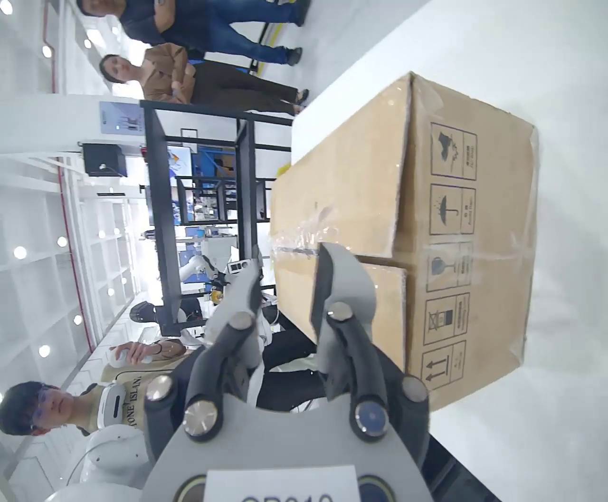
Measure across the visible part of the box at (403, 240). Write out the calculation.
Actual size ≈ 35.5 cm
Opposite edges: (271, 234), (535, 246)
Size in the image = √((535 − 271)² + (246 − 234)²) = 264 px
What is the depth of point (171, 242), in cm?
91.5
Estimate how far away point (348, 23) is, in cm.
137.5
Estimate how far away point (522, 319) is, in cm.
21.0
